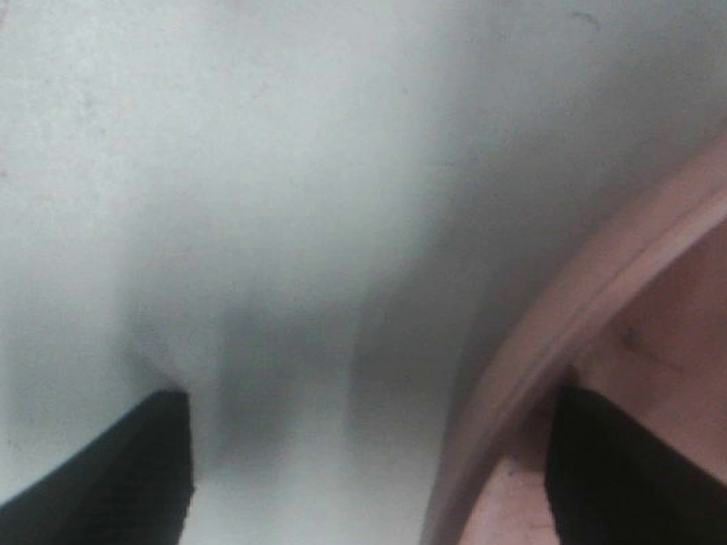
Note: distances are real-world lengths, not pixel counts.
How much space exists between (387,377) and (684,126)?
0.065 m

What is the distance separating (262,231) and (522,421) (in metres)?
0.053

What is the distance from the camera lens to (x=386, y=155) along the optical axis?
0.349 ft

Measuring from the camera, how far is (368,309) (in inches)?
4.58

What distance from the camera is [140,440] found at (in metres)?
0.097

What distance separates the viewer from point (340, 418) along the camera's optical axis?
12.4 cm

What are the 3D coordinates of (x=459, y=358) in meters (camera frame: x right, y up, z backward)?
(0.017, -0.015, -0.121)

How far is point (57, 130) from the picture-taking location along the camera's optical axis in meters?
0.100

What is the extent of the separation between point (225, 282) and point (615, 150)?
0.222 ft

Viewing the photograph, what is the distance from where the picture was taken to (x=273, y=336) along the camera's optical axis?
116mm

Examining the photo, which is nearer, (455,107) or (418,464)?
(455,107)

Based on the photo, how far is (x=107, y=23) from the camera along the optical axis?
0.095m

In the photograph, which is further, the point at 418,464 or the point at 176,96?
the point at 418,464

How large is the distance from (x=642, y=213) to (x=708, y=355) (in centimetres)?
2.6

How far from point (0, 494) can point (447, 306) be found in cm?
8.7

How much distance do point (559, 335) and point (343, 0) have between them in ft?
0.197

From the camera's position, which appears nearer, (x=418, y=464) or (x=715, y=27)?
(x=715, y=27)

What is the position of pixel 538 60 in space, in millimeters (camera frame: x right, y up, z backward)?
(27, 33, -103)

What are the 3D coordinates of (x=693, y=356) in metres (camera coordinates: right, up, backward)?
(0.055, -0.014, -0.112)

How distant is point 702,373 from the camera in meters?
0.114

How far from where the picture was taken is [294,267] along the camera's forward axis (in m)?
0.112
